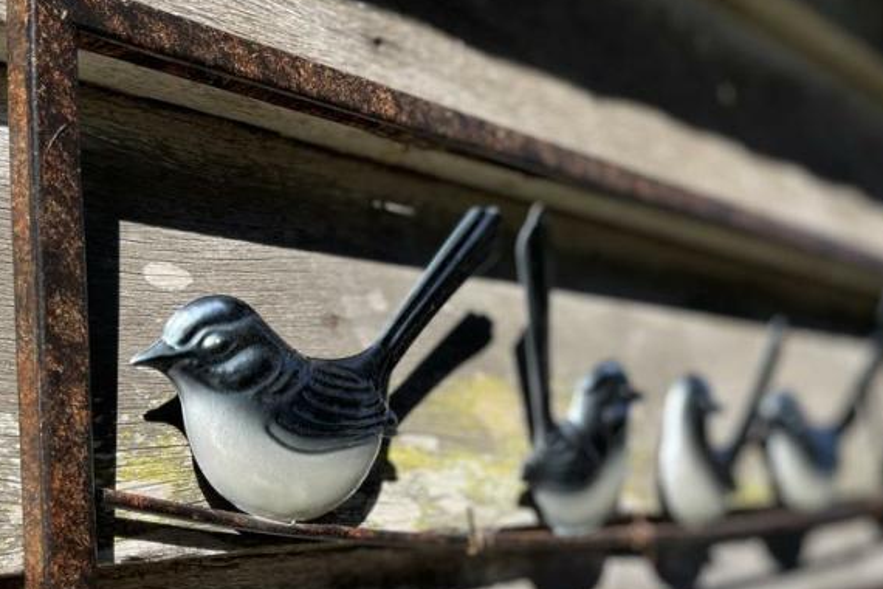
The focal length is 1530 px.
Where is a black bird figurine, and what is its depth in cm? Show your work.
Location: (293, 394)
Edge pixels: (194, 456), (498, 227)
Size in the image = √((498 − 194)² + (456 − 227)²) = 381 px
Real size ≈ 12.0 cm
Distance from the camera = focal length × real size / size in the image = 1530 × 12.0 / 381 = 48.2 cm
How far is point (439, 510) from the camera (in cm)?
56.9
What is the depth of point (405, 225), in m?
0.57
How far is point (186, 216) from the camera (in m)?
0.50
